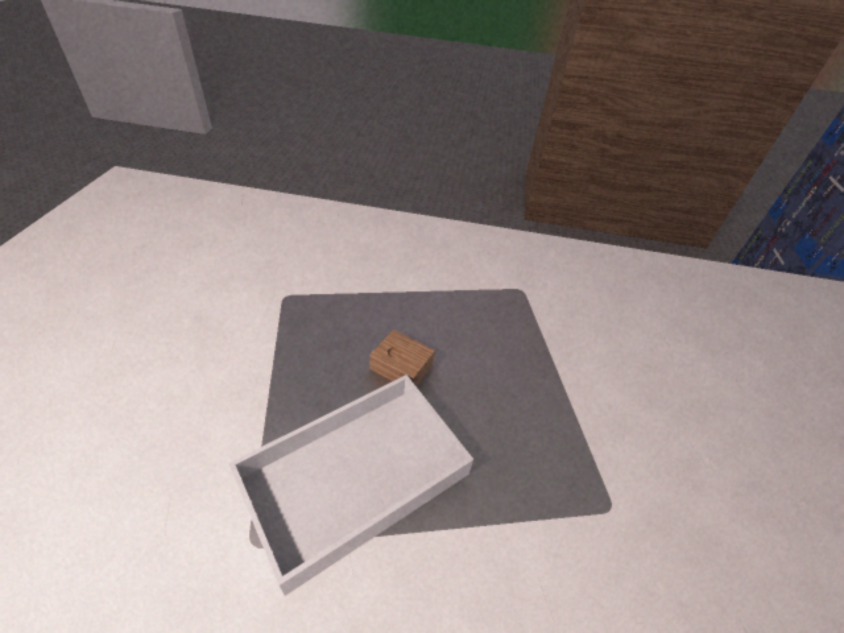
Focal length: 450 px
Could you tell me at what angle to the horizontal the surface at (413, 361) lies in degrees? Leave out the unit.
1
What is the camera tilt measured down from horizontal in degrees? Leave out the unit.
45
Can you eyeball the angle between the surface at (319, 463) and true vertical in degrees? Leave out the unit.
90
